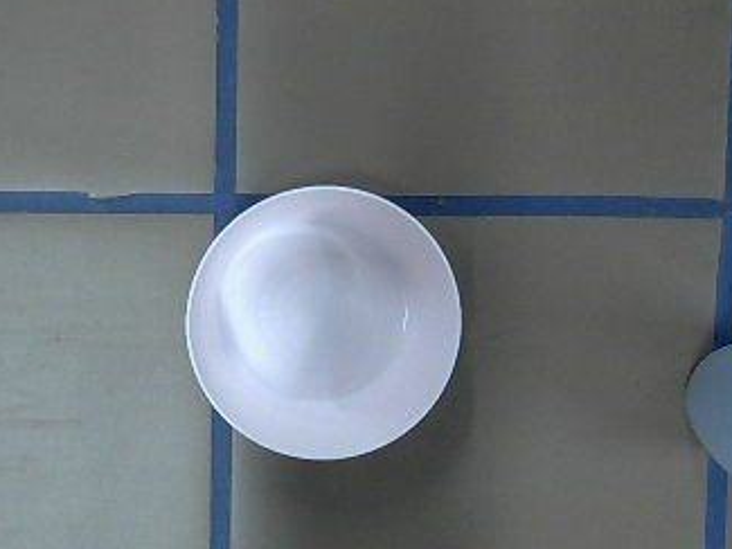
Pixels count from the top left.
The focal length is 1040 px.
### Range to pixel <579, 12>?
49.9 cm.

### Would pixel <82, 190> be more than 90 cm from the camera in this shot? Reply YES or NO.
NO.

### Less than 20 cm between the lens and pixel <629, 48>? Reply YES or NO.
NO.

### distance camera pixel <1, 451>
48.4 cm.

